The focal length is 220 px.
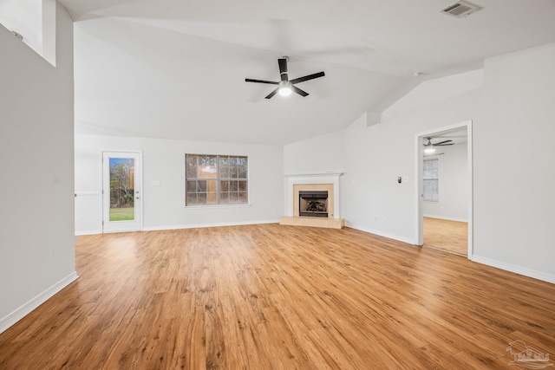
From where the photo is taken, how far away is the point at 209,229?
5.71m

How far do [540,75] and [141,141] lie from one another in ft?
23.6

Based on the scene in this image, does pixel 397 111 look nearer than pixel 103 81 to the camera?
No

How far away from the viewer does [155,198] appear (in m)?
5.60

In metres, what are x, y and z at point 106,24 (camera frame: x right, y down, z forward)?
(-1.97, -1.84, 2.50)

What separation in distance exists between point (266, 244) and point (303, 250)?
0.78m

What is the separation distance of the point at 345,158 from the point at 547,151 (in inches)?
143

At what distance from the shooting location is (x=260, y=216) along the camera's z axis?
21.6ft

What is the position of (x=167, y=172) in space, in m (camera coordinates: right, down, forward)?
(-2.88, -0.34, 5.71)

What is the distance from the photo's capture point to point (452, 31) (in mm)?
2430

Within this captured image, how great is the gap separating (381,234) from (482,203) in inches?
77.8

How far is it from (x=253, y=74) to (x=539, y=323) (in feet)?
14.1

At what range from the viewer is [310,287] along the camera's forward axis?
7.80 ft

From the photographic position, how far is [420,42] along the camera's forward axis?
269 cm

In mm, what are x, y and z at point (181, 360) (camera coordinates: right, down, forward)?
(-600, 1103, 1362)

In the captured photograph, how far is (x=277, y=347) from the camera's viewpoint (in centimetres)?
149

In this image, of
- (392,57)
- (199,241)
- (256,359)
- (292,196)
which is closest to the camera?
(256,359)

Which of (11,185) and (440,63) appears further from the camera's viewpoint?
(440,63)

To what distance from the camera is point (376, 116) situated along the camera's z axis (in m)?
5.19

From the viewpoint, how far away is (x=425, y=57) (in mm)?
3068

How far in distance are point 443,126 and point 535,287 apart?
241 cm

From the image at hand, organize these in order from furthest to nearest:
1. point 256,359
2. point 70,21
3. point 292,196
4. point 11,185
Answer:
point 292,196
point 70,21
point 11,185
point 256,359
